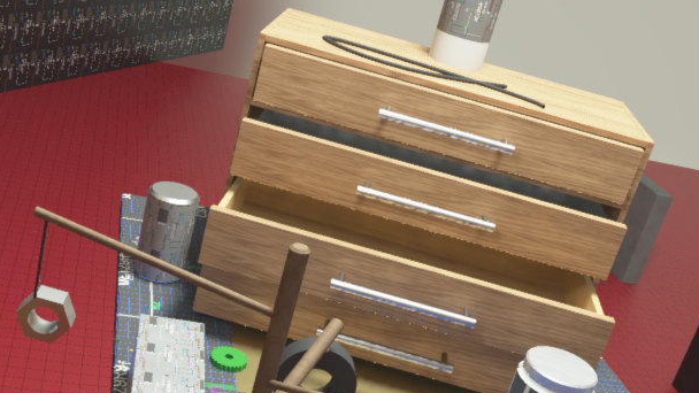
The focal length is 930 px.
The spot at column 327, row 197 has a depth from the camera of 115.1cm.
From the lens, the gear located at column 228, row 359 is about 107.6cm away.
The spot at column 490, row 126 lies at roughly 115.9cm from the camera.
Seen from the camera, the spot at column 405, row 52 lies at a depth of 129.2cm.
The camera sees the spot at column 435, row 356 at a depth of 114.6cm.
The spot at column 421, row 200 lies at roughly 114.1cm from the camera.
